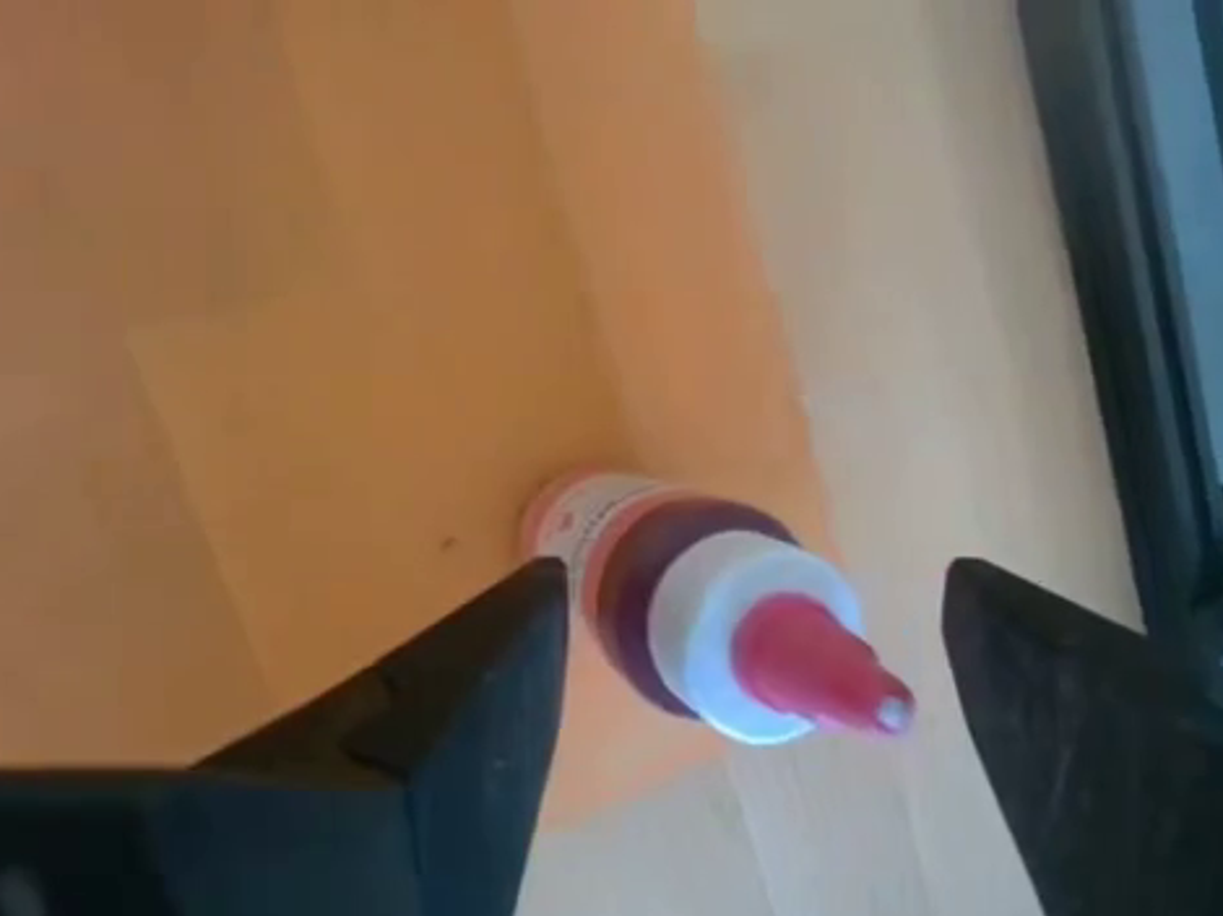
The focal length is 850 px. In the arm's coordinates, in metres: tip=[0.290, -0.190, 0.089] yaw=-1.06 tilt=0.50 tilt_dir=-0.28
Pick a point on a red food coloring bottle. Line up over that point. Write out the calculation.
Red food coloring bottle: pixel (703, 620)
Where the gripper would land: (724, 605)
Gap right in the image ≈ -0.002 m
Gap up in the image ≈ -0.002 m
Image right, in the arm's axes = (cos(yaw), sin(yaw)) = (cos(-1.06), sin(-1.06)) = (0.489, -0.872)
Image up, in the arm's axes = (-sin(yaw), cos(yaw)) = (0.872, 0.489)
Move = gap right × image right + gap up × image up = -0.002 × (0.489, -0.872) + (-0.002) × (0.872, 0.489) = (-0.003, 0.001) m
Goal = tip + move = (0.290, -0.190) + (-0.003, 0.001) = (0.287, -0.189) m
Length of the move = √((-0.003)² + 0.001²) = 0.003 m
Lined up before moving (within 0.02 m)? 0.003 < 0.02, so yes
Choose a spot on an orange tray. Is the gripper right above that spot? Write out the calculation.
Orange tray: pixel (144, 261)
Where the gripper would land: (724, 605)
Gap right in the image ≈ -0.085 m
Gap up in the image ≈ 0.059 m
Image right, in the arm's axes = (cos(yaw), sin(yaw)) = (cos(-1.06), sin(-1.06)) = (0.489, -0.872)
Image up, in the arm's axes = (-sin(yaw), cos(yaw)) = (0.872, 0.489)
Move = gap right × image right + gap up × image up = -0.085 × (0.489, -0.872) + 0.059 × (0.872, 0.489) = (0.010, 0.103) m
Goal = tip + move = (0.290, -0.190) + (0.010, 0.103) = (0.300, -0.087) m
Length of the move = √(0.010² + 0.103²) = 0.103 m
Lined up (within 0.02 m)? 0.103 ≥ 0.02, so no
